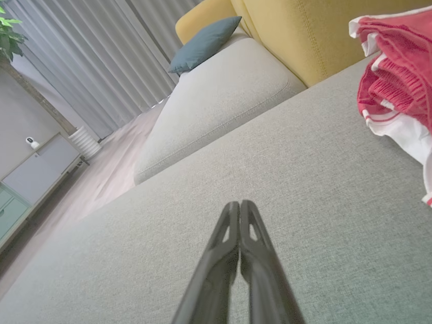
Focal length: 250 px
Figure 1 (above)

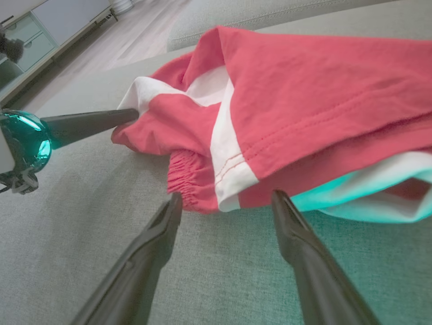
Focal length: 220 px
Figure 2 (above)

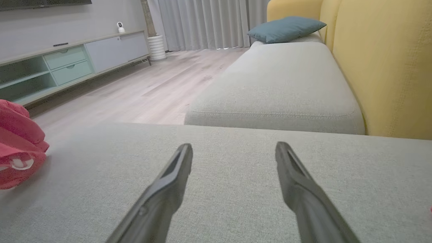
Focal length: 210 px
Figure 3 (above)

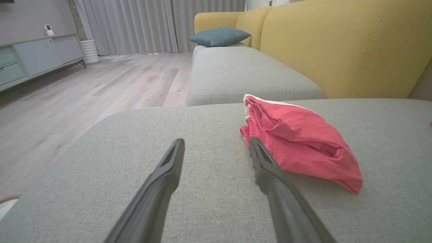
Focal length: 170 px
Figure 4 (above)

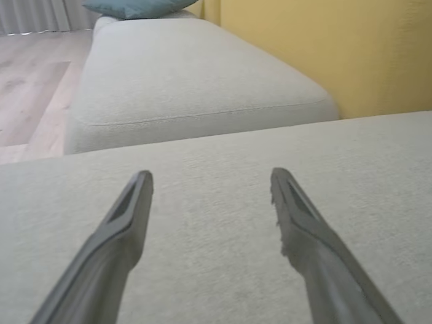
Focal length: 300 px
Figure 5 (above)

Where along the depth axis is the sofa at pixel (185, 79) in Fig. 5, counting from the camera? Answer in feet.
2.0
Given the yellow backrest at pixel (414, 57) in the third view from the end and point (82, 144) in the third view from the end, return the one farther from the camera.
point (82, 144) in the third view from the end
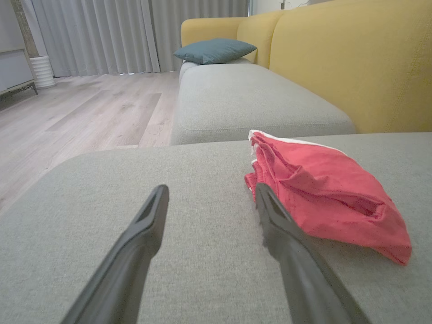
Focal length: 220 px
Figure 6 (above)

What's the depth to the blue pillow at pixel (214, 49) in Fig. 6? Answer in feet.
5.3
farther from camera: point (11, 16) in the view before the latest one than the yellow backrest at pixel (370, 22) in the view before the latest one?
Yep
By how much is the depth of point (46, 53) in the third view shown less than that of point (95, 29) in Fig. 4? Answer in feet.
4.0
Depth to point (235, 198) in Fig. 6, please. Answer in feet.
1.0
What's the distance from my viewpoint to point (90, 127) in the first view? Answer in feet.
14.0
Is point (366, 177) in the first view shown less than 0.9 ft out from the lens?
Yep
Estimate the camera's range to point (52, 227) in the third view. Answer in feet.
1.0
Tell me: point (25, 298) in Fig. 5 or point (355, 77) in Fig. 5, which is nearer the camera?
point (25, 298) in Fig. 5
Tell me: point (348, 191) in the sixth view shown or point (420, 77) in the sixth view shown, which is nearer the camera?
point (348, 191) in the sixth view shown
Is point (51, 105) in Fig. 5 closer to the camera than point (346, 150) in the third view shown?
Nope
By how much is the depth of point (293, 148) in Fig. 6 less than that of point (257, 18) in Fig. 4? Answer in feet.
4.1
